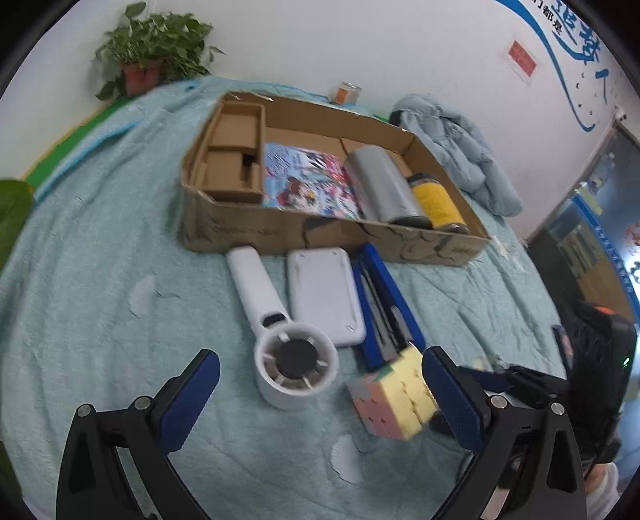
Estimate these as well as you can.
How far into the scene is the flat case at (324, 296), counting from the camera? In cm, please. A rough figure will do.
24cm
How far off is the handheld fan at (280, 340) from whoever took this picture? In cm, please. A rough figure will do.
18cm
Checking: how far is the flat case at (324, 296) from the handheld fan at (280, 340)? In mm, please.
75mm
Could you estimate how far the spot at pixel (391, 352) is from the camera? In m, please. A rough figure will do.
0.22m
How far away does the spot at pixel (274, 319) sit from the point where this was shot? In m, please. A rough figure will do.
0.20m
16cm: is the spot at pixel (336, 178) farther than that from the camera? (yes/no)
Yes
